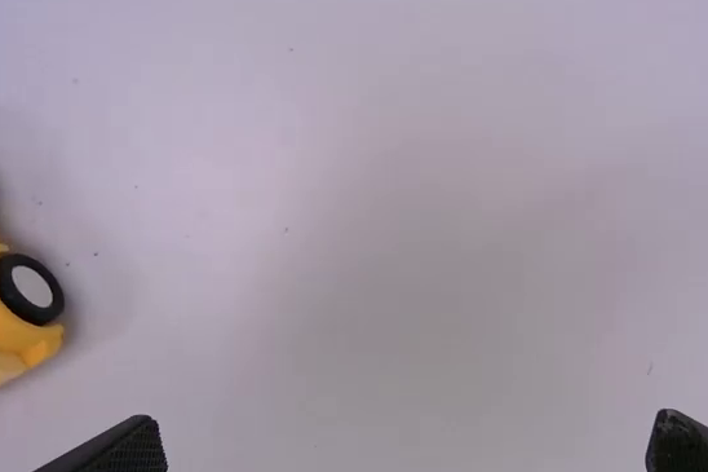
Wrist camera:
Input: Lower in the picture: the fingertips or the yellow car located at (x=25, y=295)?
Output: the fingertips
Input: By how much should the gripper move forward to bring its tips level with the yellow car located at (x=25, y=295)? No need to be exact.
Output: 0.07m
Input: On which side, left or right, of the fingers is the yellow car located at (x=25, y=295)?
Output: left
